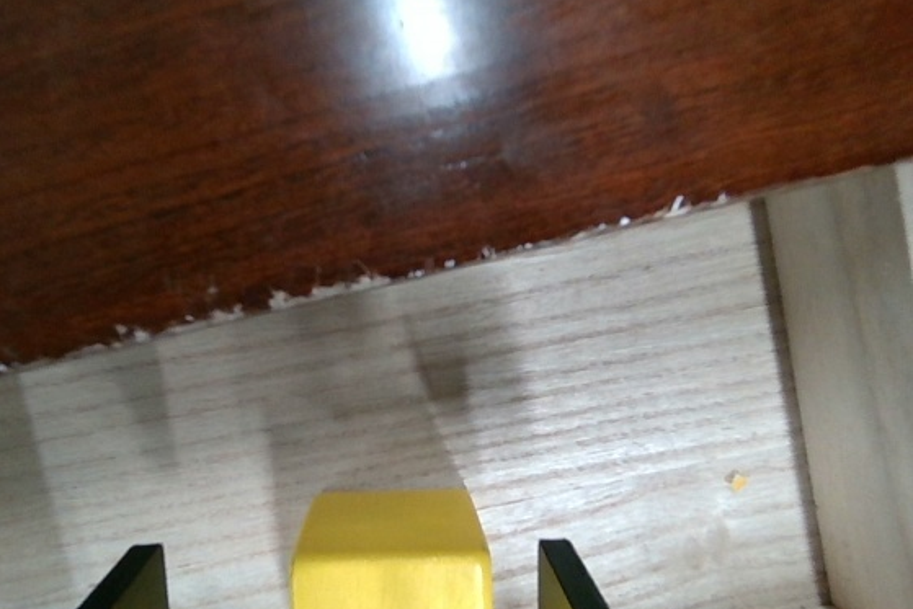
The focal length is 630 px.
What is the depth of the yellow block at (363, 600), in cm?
15.0
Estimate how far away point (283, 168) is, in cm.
10.7
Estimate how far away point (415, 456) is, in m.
0.20
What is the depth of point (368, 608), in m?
0.15
